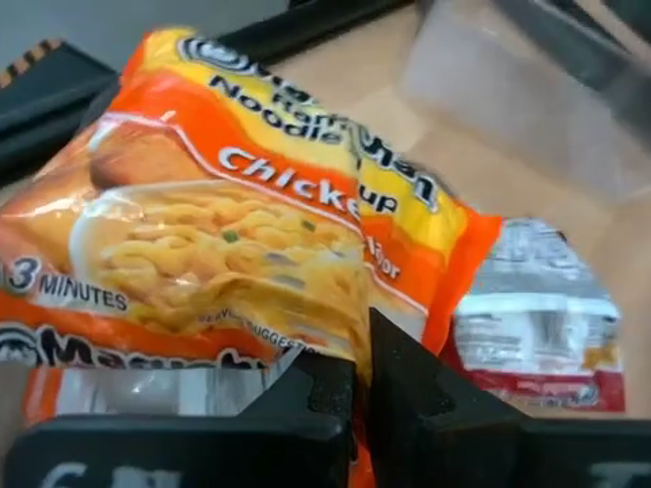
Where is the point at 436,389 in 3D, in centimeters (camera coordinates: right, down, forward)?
(1.6, 2.2, 6.6)

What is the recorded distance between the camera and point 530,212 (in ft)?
1.047

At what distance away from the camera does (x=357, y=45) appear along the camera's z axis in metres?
0.334

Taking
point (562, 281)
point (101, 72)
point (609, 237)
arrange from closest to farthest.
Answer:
point (562, 281), point (609, 237), point (101, 72)

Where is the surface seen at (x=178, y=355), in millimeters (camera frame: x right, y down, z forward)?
(-29, 22, 85)

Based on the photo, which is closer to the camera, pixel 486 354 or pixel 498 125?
pixel 486 354

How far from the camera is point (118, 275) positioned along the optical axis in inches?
3.20

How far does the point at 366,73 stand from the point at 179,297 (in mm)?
282

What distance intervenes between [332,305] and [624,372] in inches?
11.08

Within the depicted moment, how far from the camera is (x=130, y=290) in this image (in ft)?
0.268

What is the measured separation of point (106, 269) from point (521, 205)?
0.986 feet

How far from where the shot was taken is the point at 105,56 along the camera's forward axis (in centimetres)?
123.0

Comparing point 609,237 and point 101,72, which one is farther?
point 101,72

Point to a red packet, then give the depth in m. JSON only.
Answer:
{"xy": [539, 326], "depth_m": 0.236}

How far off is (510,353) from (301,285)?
173 mm

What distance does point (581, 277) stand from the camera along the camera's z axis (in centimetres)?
26.2

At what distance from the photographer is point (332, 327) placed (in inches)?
3.39

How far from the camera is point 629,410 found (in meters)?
0.271
